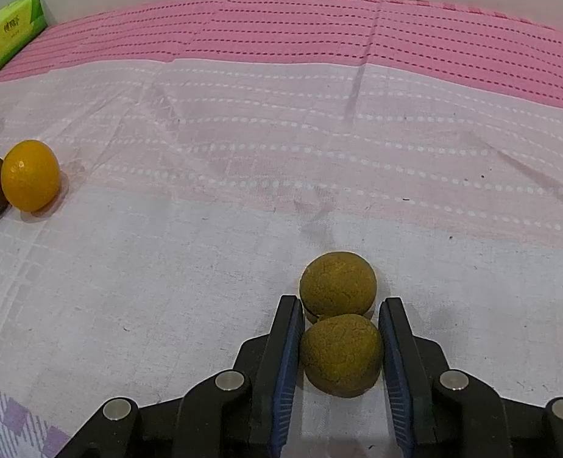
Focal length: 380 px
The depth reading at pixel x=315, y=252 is 143 millimetres.
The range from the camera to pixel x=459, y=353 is 111 millimetres.
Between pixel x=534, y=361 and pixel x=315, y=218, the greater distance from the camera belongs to pixel x=315, y=218.
